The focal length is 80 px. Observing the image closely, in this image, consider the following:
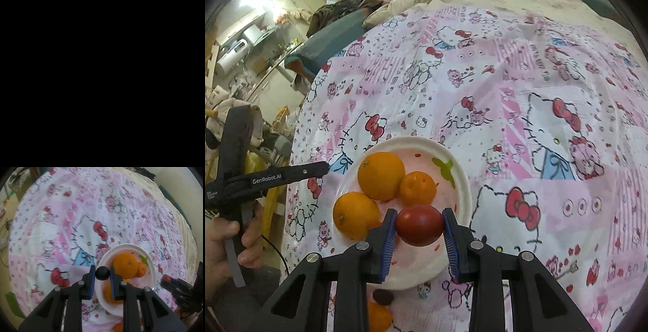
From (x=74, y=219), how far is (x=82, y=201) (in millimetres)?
75

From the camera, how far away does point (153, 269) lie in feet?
0.678

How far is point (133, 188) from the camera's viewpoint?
392 mm

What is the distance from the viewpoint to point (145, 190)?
17.68 inches

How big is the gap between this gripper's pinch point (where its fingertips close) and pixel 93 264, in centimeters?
4.9

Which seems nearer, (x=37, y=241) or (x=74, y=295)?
(x=74, y=295)

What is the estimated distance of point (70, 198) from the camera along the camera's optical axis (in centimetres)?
18.5

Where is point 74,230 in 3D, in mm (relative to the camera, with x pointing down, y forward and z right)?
(-43, 175, -65)

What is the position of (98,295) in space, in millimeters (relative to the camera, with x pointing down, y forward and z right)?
(96, 137, -7)

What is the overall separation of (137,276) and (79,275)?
0.147m

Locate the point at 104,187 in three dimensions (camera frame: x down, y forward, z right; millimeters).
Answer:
(-269, 265, 12)

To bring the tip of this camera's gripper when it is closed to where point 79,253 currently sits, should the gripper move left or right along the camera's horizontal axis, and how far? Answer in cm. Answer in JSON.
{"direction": "left", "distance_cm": 4.9}

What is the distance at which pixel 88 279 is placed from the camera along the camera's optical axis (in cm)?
8.4

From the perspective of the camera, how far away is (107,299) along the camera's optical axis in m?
0.143

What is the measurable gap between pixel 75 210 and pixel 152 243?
291 millimetres

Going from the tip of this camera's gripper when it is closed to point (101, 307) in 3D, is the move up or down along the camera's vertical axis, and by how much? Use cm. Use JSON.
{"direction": "down", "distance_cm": 10.4}

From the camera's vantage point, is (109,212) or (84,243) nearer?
(84,243)

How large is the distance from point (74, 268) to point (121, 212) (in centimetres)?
22.0

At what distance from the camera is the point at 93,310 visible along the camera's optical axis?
138mm

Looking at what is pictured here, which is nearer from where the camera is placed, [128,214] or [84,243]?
[84,243]

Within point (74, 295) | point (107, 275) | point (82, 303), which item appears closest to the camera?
point (74, 295)

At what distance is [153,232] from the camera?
0.292 meters

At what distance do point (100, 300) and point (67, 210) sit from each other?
228 millimetres

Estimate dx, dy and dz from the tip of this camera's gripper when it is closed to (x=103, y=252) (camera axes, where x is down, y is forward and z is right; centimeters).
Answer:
(-2.6, 6.3, 0.3)

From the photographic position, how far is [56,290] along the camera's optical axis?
61 mm

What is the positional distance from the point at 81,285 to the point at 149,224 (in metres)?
0.366

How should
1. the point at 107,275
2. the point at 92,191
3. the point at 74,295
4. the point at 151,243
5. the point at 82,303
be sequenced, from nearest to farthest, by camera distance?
1. the point at 74,295
2. the point at 107,275
3. the point at 82,303
4. the point at 92,191
5. the point at 151,243
